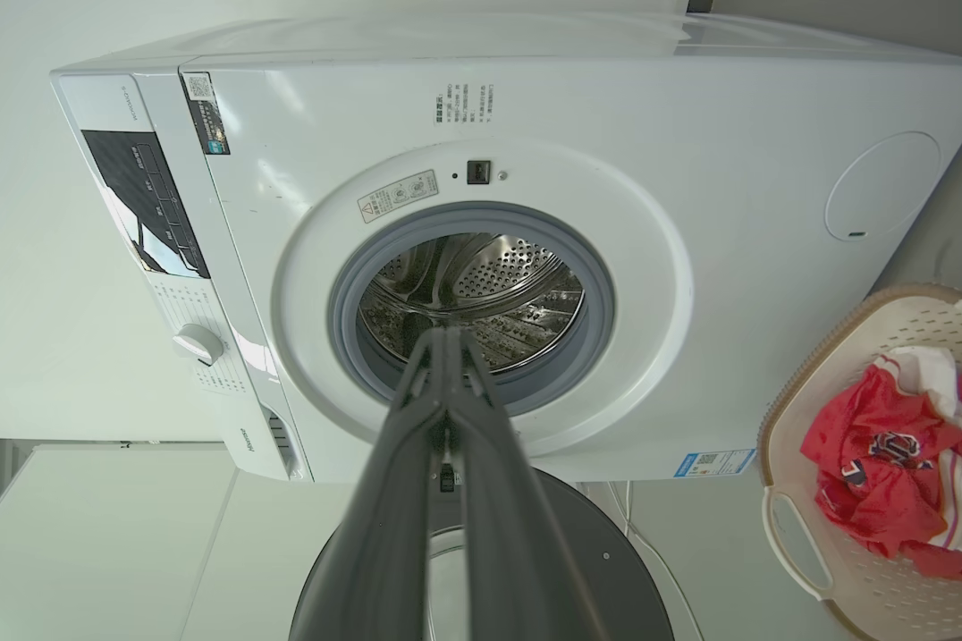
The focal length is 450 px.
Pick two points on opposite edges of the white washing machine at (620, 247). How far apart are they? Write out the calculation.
Actual size ≈ 80.5 cm
Endpoints: (130, 247), (896, 247)
Apparent size = 896 - 130 = 766 px
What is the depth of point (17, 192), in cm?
103.1
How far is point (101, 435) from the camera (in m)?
1.589
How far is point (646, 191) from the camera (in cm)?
41.1
